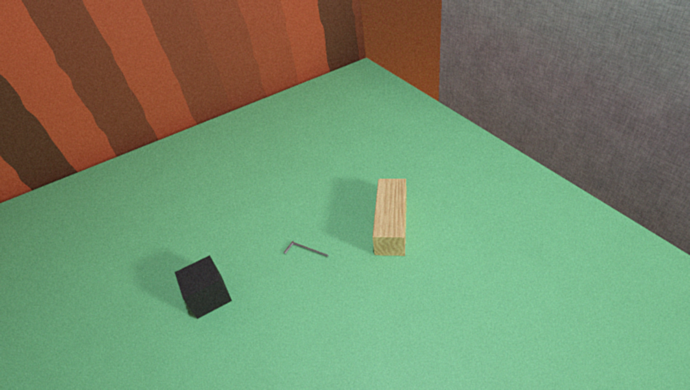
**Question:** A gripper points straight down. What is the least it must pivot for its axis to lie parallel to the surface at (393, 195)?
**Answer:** Approximately 90°

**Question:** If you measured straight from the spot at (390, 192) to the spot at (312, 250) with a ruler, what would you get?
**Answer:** Approximately 0.141 m

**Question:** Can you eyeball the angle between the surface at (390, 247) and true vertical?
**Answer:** Approximately 0°

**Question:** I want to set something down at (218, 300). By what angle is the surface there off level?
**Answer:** Approximately 90°

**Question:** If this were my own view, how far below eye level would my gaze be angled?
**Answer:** Approximately 43°

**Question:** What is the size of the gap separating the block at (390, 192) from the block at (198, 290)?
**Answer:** Approximately 0.203 m

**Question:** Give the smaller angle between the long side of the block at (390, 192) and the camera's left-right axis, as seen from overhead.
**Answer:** Approximately 83°

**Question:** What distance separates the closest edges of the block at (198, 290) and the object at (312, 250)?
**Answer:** Approximately 0.090 m

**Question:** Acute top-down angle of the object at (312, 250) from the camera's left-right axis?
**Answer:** Approximately 29°

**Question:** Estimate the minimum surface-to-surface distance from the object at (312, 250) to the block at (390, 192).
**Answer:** Approximately 0.066 m

